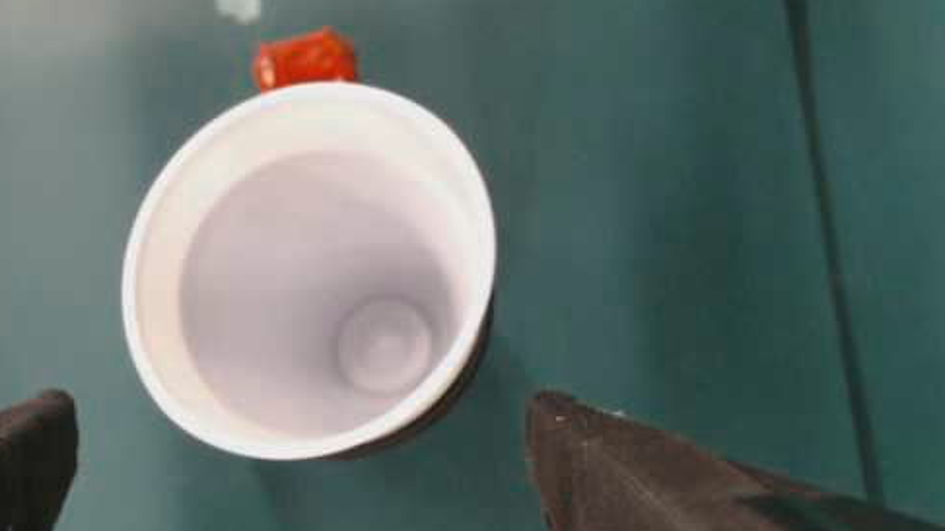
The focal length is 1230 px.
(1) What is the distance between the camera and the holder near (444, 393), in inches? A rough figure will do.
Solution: Roughly 10 in.
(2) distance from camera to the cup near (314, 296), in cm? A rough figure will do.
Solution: Roughly 30 cm.
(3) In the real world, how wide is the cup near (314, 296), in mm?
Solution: Roughly 76 mm.
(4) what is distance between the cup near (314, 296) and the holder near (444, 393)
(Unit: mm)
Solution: Roughly 66 mm.
